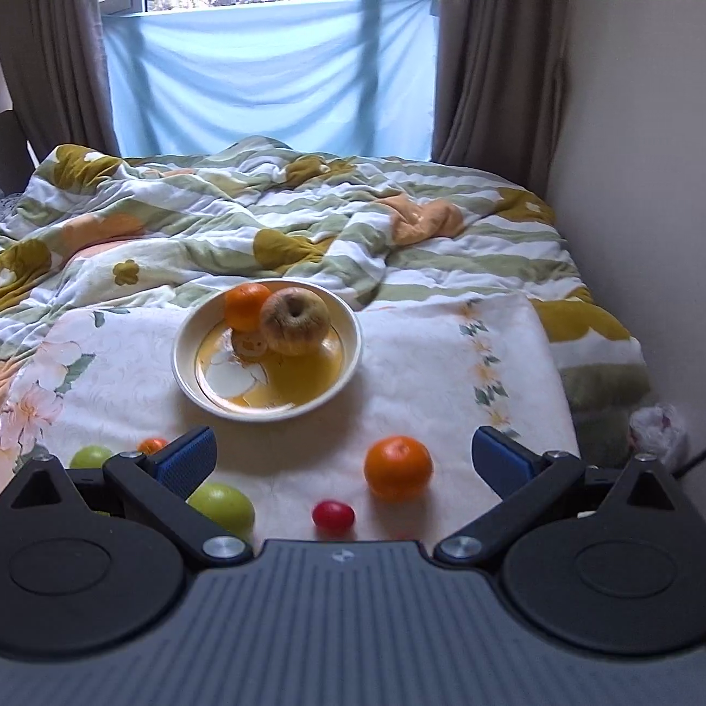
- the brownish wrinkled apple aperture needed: 68 mm
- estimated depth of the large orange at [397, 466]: 303 mm
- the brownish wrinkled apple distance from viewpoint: 392 mm
